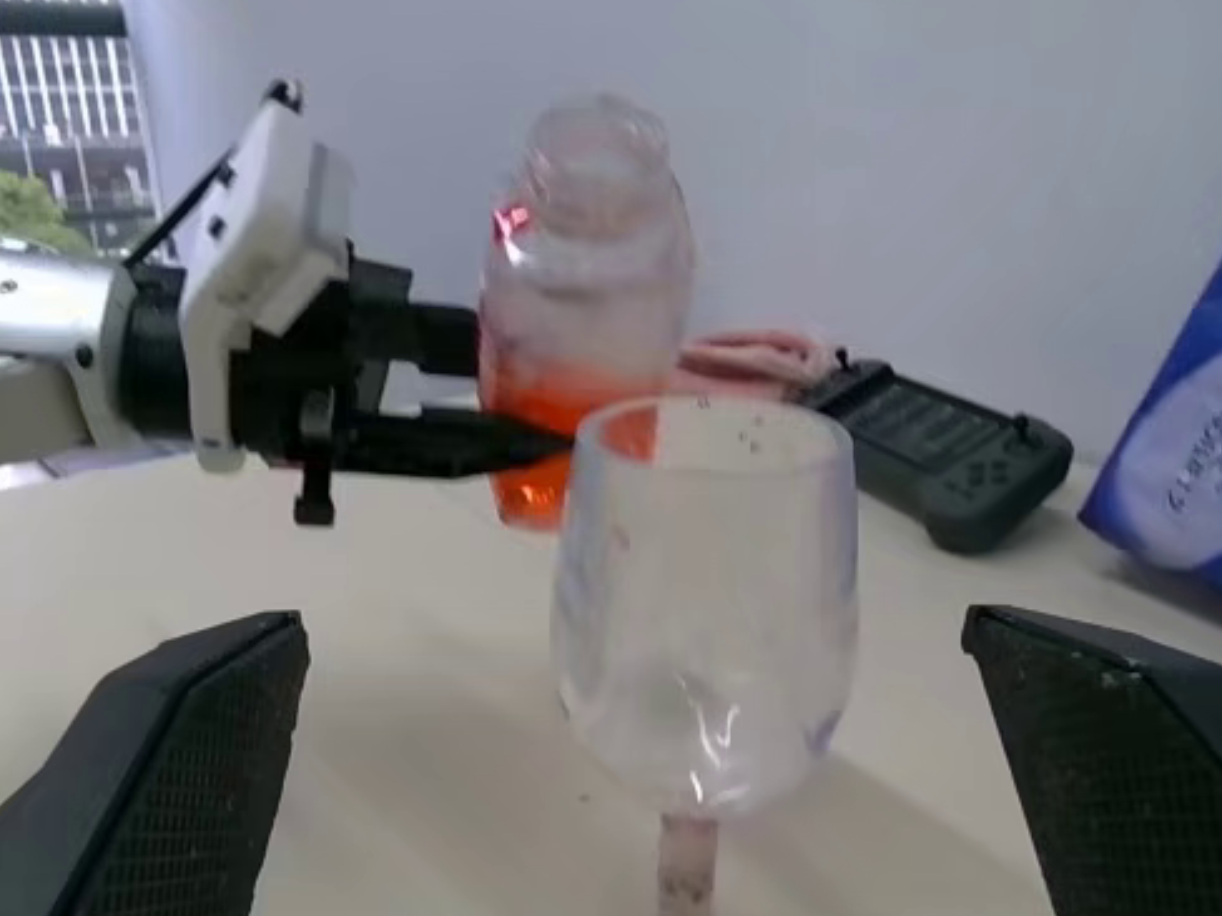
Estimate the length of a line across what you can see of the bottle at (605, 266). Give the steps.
Real size ≈ 6.1 cm
Edges: (493, 248), (691, 281)
Size in pixels = √((691 − 493)² + (281 − 248)²) = 201 px
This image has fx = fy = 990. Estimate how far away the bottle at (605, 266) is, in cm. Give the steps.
Distance = focal length × real size / size in pixels = 990 × 6.1 / 201 = 30.0 cm
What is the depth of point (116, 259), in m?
0.311
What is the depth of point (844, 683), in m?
0.237
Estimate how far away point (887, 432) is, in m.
0.624
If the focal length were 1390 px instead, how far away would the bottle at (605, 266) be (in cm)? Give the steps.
Distance = focal length × real size / size in pixels = 1390 × 6.1 / 201 = 42.2 cm
